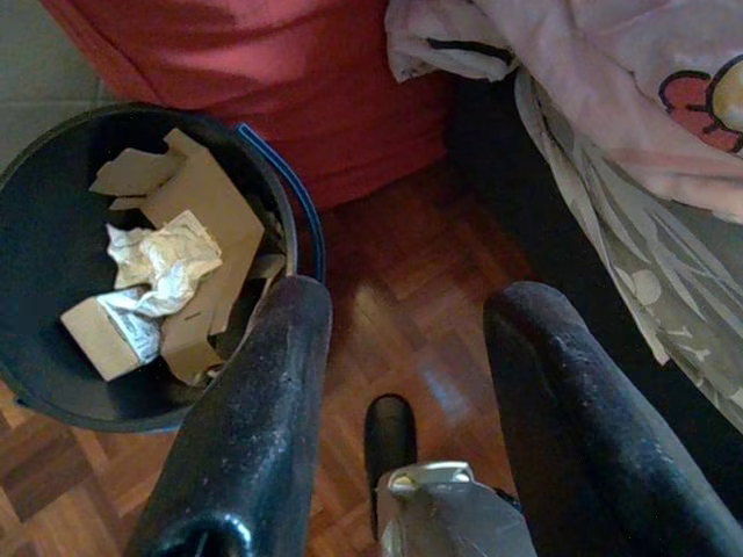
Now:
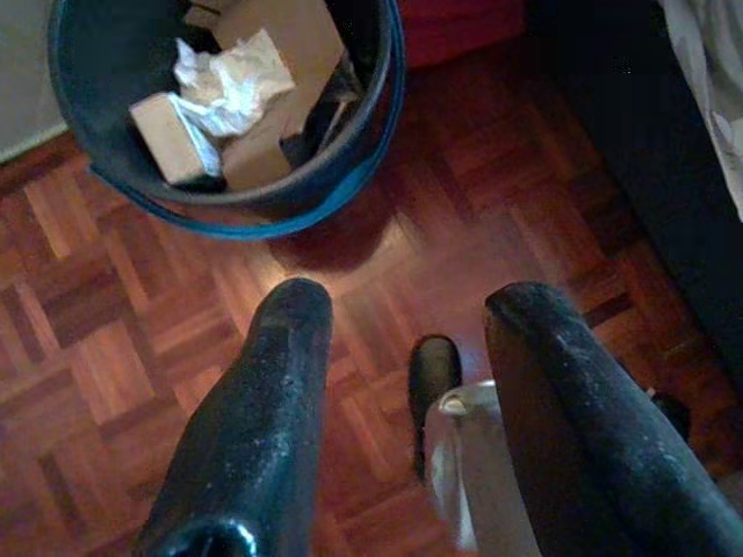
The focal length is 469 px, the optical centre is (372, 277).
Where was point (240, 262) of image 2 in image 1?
hidden
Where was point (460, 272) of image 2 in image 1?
[413, 394]
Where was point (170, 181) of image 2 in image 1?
[107, 379]
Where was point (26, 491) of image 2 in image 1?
out of view
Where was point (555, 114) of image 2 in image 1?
[485, 229]
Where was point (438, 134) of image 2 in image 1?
[376, 260]
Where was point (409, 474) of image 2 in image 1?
out of view
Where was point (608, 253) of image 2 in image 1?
hidden
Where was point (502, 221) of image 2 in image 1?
[447, 338]
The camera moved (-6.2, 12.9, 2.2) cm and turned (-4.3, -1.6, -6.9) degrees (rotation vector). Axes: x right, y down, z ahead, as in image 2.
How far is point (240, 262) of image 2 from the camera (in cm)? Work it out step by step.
Match in image 1: hidden, so can't triangulate
Estimated depth ≈ 65.1 cm
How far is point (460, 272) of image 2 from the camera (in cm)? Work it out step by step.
Match in image 1: (413, 394)
Lens distortion: small
Corrected for the turn = (413, 394) rotated by (4.3, 1.6, 6.9) degrees = (413, 362)
Shift in y = 362 − 272 = 90 px
Pixels from centre = 362 − 277 = 85 px
Depth = (focal length × move down − pixels from centre × move ahead) / shift = (469 × 12.9 − 85 × 2.2) / 90 = (6050.1 − 187) / 90 = 5863.1 / 90 = 65.1 cm
